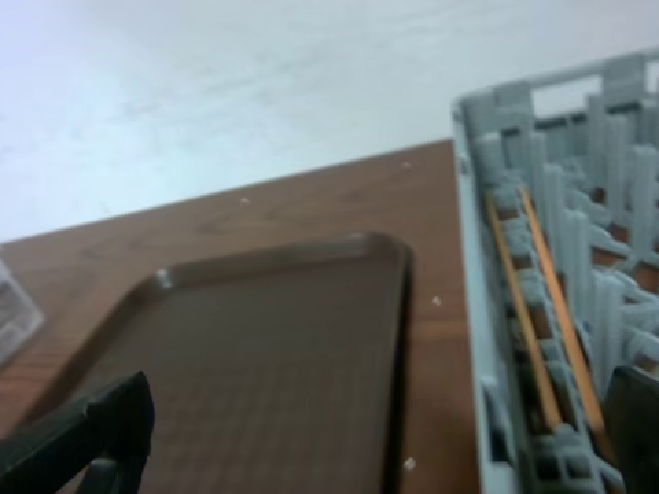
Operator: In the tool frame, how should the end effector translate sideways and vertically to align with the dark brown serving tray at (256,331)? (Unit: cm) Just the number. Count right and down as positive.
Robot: (-10.5, 15.0)
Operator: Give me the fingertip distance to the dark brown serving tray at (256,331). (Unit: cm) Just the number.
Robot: 29.9
